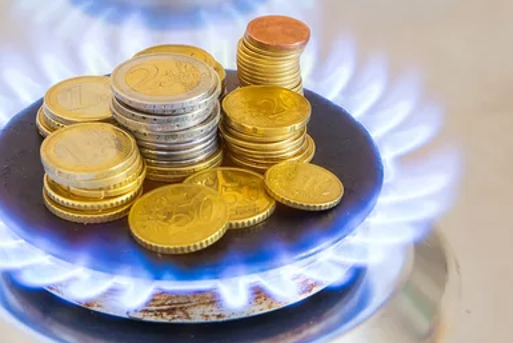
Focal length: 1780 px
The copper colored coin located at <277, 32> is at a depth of 0.457 m.
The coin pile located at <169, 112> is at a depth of 0.419 m.
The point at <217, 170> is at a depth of 0.429 m.
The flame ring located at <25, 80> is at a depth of 0.499 m.
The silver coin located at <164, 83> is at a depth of 0.429 m.
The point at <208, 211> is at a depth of 0.407 m.
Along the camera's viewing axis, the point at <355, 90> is 0.498 m out.
